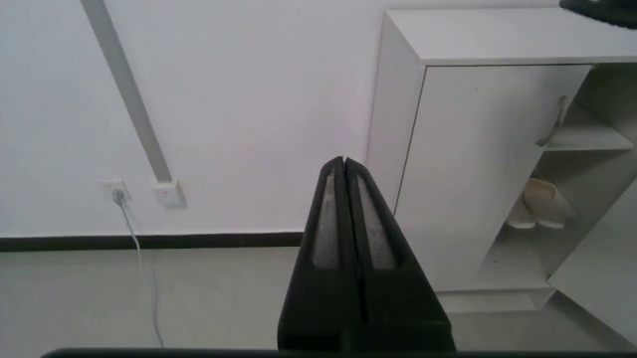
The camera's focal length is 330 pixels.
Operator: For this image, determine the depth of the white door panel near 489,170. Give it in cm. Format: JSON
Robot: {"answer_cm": 61}
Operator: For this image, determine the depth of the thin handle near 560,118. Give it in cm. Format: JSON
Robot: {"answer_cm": 53}
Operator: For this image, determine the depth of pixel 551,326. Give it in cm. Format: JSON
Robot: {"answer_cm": 100}
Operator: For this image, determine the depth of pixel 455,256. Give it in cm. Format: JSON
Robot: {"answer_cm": 80}
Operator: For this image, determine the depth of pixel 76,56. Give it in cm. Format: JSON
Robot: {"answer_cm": 73}
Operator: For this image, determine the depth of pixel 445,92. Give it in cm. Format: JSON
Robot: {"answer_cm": 49}
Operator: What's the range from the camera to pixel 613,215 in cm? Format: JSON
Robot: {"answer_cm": 72}
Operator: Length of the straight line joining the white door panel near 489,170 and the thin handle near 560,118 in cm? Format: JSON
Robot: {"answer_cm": 14}
